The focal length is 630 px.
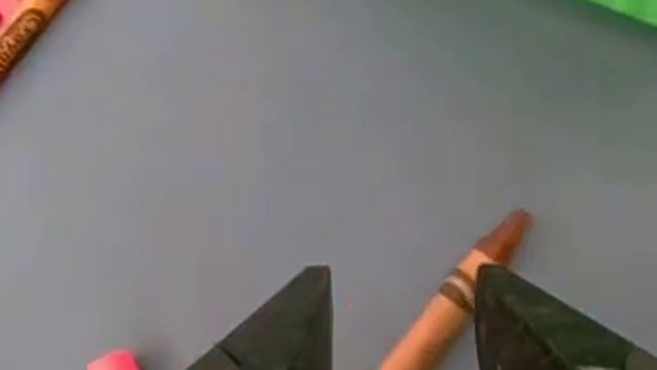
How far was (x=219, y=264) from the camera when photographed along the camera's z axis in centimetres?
15.7

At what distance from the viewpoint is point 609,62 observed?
13.8 cm

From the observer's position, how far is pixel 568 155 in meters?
0.135

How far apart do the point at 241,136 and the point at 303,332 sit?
95 mm

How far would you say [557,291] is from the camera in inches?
5.08

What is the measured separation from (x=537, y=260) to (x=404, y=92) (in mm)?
51

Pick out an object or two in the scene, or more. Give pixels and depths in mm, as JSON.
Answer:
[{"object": "orange crayon", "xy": [22, 18], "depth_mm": 193}, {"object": "brown crayon", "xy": [409, 367], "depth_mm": 129}]

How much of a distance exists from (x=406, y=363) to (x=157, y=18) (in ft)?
0.396

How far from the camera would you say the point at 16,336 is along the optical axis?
17.2 cm

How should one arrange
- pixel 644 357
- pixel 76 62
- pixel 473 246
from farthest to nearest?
pixel 76 62 → pixel 473 246 → pixel 644 357

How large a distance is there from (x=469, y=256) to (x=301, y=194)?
0.045 m

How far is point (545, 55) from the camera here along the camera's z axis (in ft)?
0.470

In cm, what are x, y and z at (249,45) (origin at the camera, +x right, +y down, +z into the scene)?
(-2.1, -3.7, 17.1)

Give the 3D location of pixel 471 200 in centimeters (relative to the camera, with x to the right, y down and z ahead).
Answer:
(3.2, 0.4, 14.0)

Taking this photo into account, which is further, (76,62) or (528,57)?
(76,62)

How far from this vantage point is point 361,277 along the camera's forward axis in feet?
0.472

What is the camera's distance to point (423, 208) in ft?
0.470

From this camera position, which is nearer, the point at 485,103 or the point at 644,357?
the point at 644,357
